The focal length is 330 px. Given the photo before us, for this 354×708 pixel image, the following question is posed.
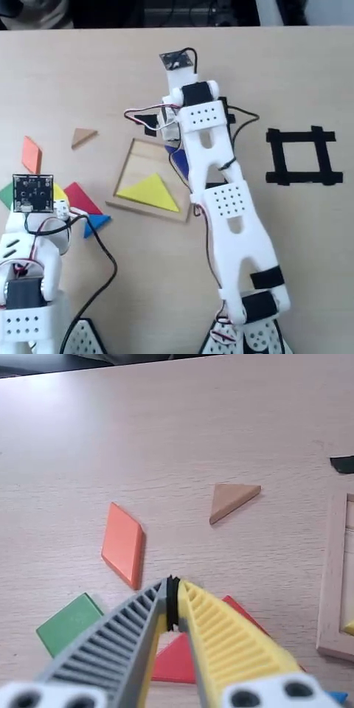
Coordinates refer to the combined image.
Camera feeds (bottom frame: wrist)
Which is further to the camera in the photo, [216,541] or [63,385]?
[63,385]

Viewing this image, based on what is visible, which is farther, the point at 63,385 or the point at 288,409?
the point at 63,385

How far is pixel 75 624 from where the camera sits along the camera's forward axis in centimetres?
20.4

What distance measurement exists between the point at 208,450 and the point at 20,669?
0.682 feet

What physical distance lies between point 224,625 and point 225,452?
203mm

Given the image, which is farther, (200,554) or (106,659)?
(200,554)

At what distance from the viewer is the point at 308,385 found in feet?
1.031

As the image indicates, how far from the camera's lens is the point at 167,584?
0.423 feet

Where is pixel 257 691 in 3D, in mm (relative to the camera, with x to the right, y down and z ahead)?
(17, 35, 73)

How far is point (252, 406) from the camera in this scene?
309 millimetres

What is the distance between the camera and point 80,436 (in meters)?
0.318

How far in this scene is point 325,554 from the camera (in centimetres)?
21.3

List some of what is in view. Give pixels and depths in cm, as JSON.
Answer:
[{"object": "orange parallelogram", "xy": [123, 544], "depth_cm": 23.1}, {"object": "green square", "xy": [69, 624], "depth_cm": 20.4}]

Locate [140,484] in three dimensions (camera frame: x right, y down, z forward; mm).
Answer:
(-30, -38, 273)

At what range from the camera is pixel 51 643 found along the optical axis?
0.200m

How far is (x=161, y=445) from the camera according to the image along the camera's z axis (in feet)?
0.972

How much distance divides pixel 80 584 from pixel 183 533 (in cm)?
7.8

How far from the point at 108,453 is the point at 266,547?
0.164 metres
